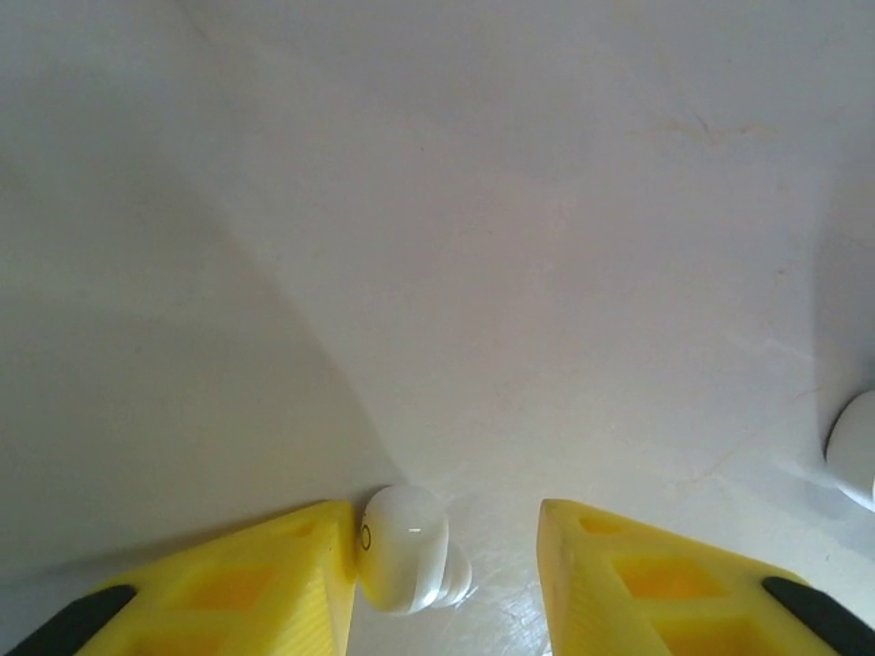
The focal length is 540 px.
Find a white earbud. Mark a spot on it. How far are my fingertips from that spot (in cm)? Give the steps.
Where the fingertips would meet: pixel (447, 527), depth ≈ 9.4 cm
White earbud: pixel (405, 550), depth ≈ 8.8 cm
Forward = object depth − fingertip depth = 8.8 − 9.4 = -0.6 cm
Right of the fingertips ≈ -0.7 cm
Down from the fingertips ≈ 0.2 cm
Total distance = √(forward² + right² + down²) = √((-0.6)² + (-0.7)² + 0.2²) = 0.9 cm
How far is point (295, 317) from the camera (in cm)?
8.0
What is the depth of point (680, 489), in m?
0.142
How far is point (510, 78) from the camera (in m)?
0.087
